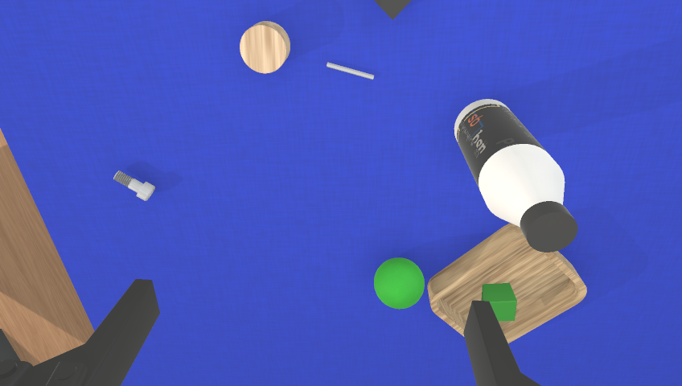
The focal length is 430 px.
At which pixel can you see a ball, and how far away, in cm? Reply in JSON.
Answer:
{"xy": [399, 283], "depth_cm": 45.7}

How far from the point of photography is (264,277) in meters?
0.53

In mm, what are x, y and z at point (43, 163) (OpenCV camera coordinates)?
(-323, -32, 466)

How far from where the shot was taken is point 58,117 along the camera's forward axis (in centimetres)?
43.8

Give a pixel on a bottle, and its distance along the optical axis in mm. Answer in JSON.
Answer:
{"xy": [515, 174], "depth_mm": 291}

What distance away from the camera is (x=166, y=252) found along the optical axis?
0.52 m

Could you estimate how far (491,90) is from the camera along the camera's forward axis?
1.315 ft

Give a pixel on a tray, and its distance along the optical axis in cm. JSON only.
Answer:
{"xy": [515, 268], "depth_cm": 49.8}

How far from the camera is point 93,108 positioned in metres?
0.43

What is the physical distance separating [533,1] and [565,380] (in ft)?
1.65

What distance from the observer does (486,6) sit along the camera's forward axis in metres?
0.37

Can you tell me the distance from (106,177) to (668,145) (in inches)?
22.78

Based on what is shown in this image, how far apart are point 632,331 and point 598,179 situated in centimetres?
23.7

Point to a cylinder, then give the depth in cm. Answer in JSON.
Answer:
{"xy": [264, 47], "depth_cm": 36.9}

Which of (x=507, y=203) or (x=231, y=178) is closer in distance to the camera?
(x=507, y=203)

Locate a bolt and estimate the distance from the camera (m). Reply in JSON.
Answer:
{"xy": [135, 185], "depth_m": 0.457}

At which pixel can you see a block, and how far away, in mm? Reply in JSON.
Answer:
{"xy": [500, 300], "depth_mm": 485}

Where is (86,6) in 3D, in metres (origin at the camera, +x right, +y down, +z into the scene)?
(-0.227, -0.166, 0.383)

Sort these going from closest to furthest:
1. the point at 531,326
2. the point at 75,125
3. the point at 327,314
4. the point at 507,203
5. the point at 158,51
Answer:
the point at 507,203 < the point at 158,51 < the point at 75,125 < the point at 531,326 < the point at 327,314

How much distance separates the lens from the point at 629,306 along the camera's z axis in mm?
521

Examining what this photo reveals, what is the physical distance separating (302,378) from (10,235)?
157.6 centimetres

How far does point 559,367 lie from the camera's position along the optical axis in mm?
581
